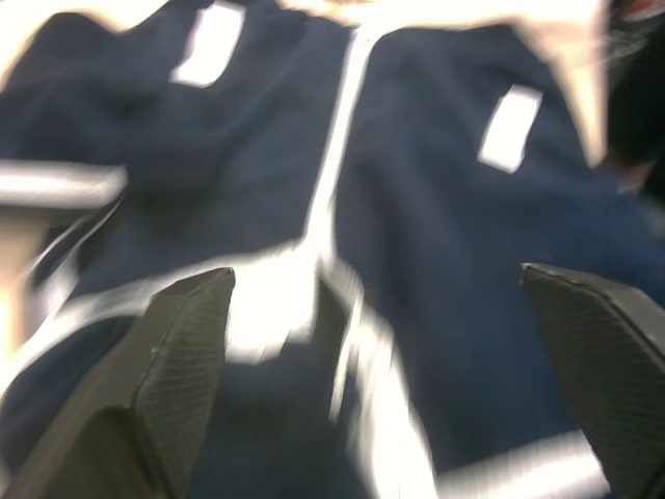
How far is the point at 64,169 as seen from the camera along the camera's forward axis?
180 mm

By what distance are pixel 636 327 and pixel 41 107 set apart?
23.2cm

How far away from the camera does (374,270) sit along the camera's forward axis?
7.38 inches

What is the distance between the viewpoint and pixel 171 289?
80mm

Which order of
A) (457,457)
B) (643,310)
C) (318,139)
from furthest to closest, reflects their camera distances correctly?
1. (318,139)
2. (457,457)
3. (643,310)

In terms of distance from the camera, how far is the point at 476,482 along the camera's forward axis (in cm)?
13.9

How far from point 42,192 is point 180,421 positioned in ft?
0.537

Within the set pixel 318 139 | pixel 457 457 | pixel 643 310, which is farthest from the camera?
pixel 318 139

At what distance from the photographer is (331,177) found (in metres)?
0.211

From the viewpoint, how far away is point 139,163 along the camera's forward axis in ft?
0.616

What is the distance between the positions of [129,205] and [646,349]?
0.638 ft

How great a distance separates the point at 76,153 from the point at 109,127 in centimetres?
1.9

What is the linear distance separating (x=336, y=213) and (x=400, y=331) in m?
0.065

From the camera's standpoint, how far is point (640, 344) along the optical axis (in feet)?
0.205

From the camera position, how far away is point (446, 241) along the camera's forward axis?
0.190m

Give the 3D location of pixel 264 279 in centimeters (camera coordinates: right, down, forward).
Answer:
(-2.9, 1.2, 17.8)

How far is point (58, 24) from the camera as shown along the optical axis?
209mm

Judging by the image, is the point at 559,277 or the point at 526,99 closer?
the point at 559,277

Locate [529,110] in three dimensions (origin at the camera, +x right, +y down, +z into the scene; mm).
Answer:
(120, -85, 247)

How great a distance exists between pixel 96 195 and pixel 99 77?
0.191 ft

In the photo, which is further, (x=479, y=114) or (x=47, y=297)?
(x=479, y=114)

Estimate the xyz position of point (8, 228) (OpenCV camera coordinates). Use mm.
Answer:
(-160, -11, 200)

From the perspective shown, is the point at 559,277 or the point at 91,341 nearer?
the point at 559,277
